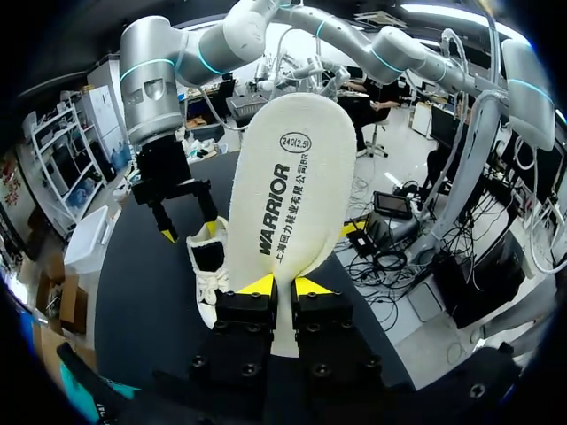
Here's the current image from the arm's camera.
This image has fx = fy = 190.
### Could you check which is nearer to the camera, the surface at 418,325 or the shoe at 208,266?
The shoe at 208,266

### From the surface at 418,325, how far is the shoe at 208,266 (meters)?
1.142 meters

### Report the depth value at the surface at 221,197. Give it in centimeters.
55.3 centimeters

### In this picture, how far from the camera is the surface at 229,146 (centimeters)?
236.2 centimeters

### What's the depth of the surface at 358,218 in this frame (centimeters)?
143.9 centimeters

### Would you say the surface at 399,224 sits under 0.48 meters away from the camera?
Nope

